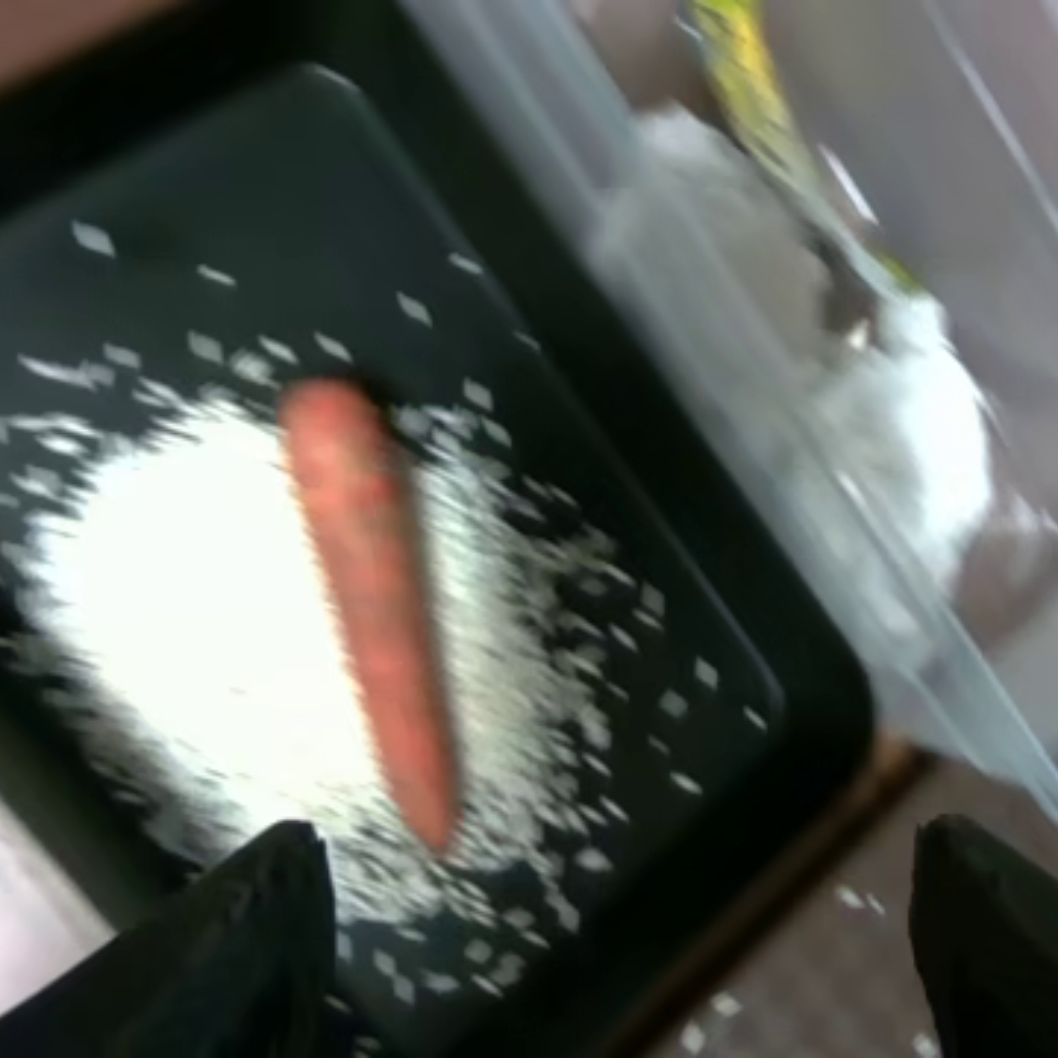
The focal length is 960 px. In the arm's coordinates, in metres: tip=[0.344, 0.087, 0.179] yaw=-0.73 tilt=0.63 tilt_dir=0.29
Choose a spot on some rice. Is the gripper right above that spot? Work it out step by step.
Rice: at (195, 636)
Going straight down, the gripper lands at: (379, 701)
Error right in the image: about -0.047 m
Error up in the image: about 0.016 m
Image right, in the arm's axes = (cos(yaw), sin(yaw)) = (cos(-0.73), sin(-0.73)) = (0.745, -0.667)
Image up, in the arm's axes = (-sin(yaw), cos(yaw)) = (0.667, 0.745)
Move = error right * image right + error up * image up = -0.047 * (0.745, -0.667) + 0.016 * (0.667, 0.745) = (-0.024, 0.043) m
Target = tip + move = (0.344, 0.087) + (-0.024, 0.043) = (0.320, 0.130) m
Length of the move = sqrt((-0.024)^2 + 0.043^2) = 0.049 m
Lined up (within 0.02 m)? 0.049 >= 0.02, so no
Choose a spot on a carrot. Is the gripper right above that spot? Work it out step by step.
Carrot: at (371, 636)
Going straight down, the gripper lands at: (379, 701)
Error right in the image: about -0.002 m
Error up in the image: about 0.017 m
Image right, in the arm's axes = (cos(yaw), sin(yaw)) = (cos(-0.73), sin(-0.73)) = (0.745, -0.667)
Image up, in the arm's axes = (-sin(yaw), cos(yaw)) = (0.667, 0.745)
Move = error right * image right + error up * image up = -0.002 * (0.745, -0.667) + 0.017 * (0.667, 0.745) = (0.010, 0.014) m
Target = tip + move = (0.344, 0.087) + (0.010, 0.014) = (0.354, 0.101) m
Length of the move = sqrt(0.010^2 + 0.014^2) = 0.017 m
Lined up (within 0.02 m)? 0.017 < 0.02, so yes
